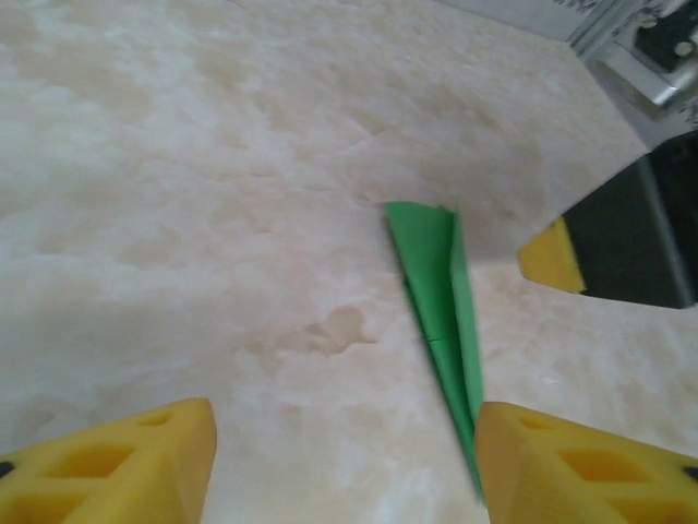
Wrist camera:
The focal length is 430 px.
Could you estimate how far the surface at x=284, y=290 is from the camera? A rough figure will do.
25 centimeters
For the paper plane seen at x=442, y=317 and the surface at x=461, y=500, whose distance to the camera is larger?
the paper plane seen at x=442, y=317
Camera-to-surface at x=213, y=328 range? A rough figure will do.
22 centimeters
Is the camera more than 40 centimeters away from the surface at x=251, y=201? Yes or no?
no
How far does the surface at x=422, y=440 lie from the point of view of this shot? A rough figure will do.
24 centimeters
